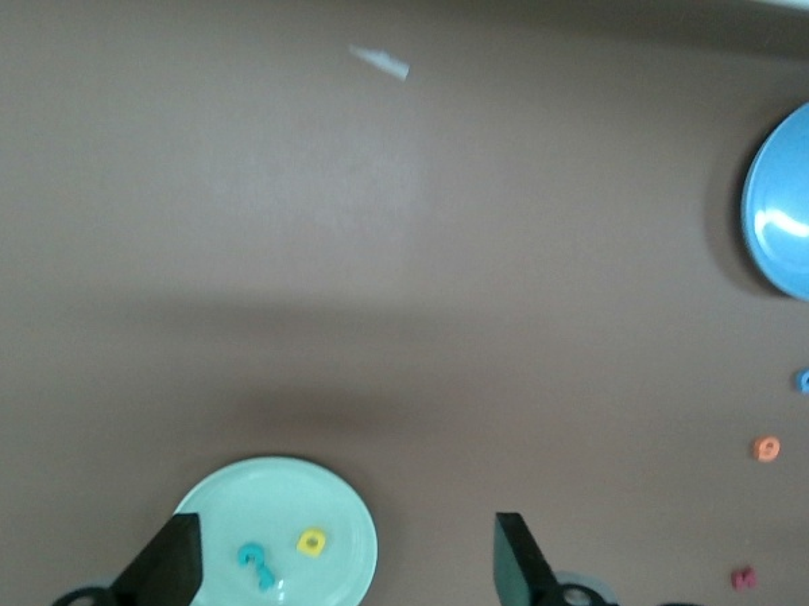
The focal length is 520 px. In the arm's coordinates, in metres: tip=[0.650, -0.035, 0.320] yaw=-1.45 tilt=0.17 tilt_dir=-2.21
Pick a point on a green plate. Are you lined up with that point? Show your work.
Green plate: at (262, 501)
Spot straight below the gripper: (327, 326)
Offset right in the image ≈ -0.069 m
Offset up in the image ≈ -0.168 m
Image right, in the arm's axes = (cos(yaw), sin(yaw)) = (cos(-1.45), sin(-1.45)) = (0.121, -0.993)
Image up, in the arm's axes = (-sin(yaw), cos(yaw)) = (0.993, 0.121)
Move = offset right × image right + offset up × image up = -0.069 × (0.121, -0.993) + (-0.168) × (0.993, 0.121) = (-0.175, 0.048) m
Target = tip + move = (0.650, -0.035) + (-0.175, 0.048) = (0.475, 0.013) m
Distance to move = √((-0.175)² + 0.048²) = 0.181 m
Lined up (within 0.02 m)? 0.181 ≥ 0.02, so no
